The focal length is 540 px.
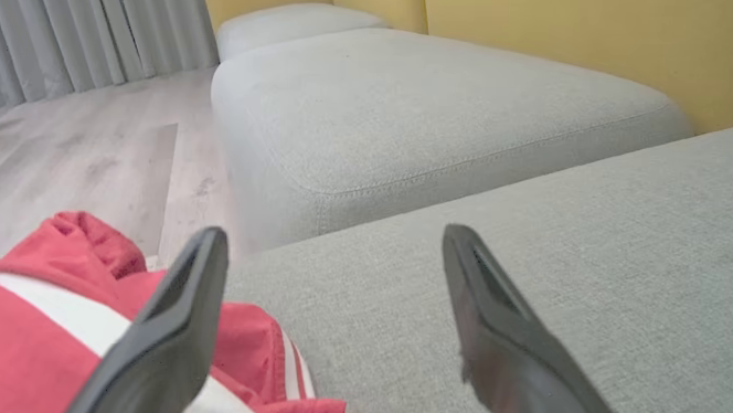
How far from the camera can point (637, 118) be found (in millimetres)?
703

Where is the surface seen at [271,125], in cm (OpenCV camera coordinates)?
(-14.9, -12.7, 83.8)

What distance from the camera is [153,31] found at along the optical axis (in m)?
3.336

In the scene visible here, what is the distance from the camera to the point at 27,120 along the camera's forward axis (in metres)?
2.739

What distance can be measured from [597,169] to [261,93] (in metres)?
0.681

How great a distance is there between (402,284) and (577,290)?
10.0 cm

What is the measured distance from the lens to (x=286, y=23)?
78.02 inches

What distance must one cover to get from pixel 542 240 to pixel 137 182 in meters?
1.554

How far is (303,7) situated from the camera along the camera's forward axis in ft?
7.848

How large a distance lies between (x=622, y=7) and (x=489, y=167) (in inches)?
16.92

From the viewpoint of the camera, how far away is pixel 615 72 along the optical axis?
2.957 ft

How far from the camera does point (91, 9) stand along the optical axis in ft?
10.422

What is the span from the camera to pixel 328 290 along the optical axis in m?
0.346

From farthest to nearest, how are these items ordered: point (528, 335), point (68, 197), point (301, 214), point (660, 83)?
point (68, 197)
point (660, 83)
point (301, 214)
point (528, 335)

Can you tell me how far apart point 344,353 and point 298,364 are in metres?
0.029

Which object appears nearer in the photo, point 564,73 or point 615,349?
point 615,349

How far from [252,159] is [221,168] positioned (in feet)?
2.891

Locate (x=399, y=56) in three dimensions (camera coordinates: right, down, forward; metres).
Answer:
(0.062, -0.285, 1.032)

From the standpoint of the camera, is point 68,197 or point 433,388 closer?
point 433,388

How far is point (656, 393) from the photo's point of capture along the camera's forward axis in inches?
9.33

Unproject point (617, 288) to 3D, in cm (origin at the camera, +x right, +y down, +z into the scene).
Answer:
(13.7, 4.5, 30.1)

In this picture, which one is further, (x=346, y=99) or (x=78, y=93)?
(x=78, y=93)

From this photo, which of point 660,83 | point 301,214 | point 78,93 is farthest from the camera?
point 78,93
